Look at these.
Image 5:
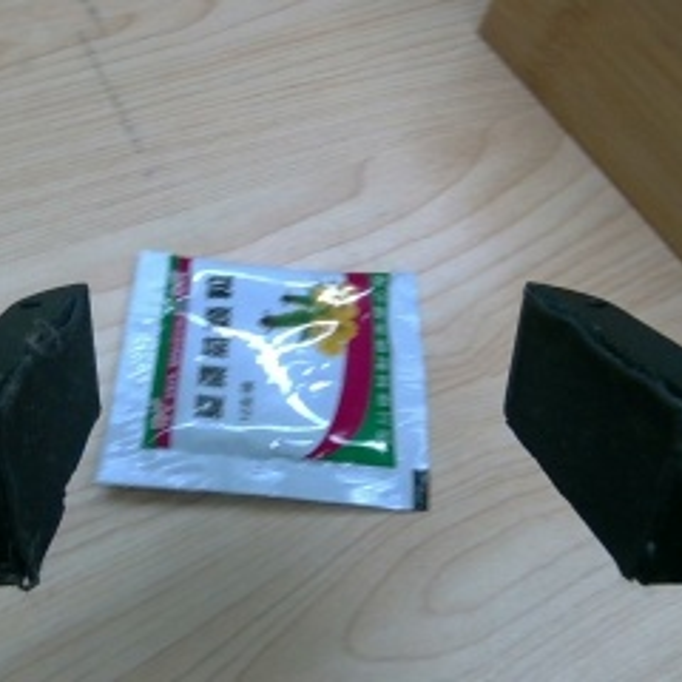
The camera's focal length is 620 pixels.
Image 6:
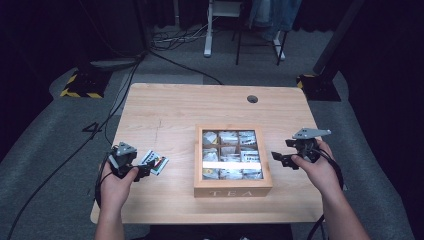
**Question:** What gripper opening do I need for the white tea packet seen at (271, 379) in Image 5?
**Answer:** Side to side, the width of the white tea packet seen at (271, 379) in Image 5 is about 80 millimeters.

